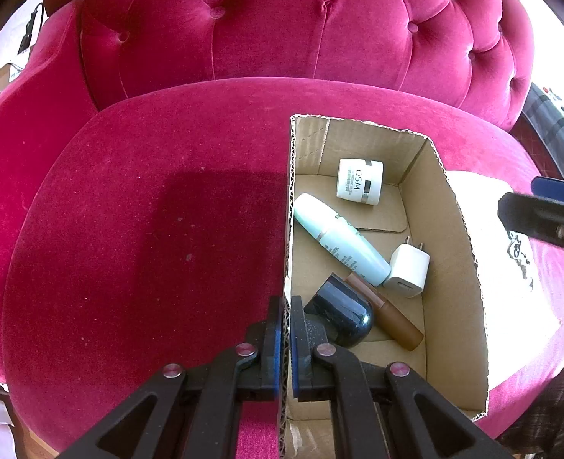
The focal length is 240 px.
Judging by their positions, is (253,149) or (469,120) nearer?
(253,149)

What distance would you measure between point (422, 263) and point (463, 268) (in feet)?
0.122

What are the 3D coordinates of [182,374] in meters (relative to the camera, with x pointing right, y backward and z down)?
(-0.032, -0.060, 0.046)

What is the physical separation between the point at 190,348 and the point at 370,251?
0.530 feet

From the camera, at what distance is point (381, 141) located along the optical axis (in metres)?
0.202

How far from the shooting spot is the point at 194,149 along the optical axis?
0.266 m

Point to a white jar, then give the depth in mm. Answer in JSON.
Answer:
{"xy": [360, 183], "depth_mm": 206}

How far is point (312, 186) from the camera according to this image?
0.769ft

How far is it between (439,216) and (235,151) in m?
0.228

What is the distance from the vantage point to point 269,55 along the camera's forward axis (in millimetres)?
332

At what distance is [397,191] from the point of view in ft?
0.762

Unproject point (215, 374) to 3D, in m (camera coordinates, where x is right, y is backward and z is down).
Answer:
(-0.021, -0.061, 0.045)

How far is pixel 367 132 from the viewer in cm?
19.8

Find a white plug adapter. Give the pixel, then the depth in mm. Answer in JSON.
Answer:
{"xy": [408, 270], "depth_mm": 162}

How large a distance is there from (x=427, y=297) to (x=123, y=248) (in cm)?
29.1

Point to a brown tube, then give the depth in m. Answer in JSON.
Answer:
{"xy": [387, 312], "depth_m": 0.158}

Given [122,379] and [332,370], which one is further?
[122,379]

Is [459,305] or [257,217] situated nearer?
[459,305]

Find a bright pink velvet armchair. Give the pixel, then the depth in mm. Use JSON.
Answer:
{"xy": [153, 226], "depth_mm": 213}

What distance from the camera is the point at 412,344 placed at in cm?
14.8

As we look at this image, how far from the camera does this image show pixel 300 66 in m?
0.362

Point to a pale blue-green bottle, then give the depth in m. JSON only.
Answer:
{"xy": [339, 240], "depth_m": 0.176}
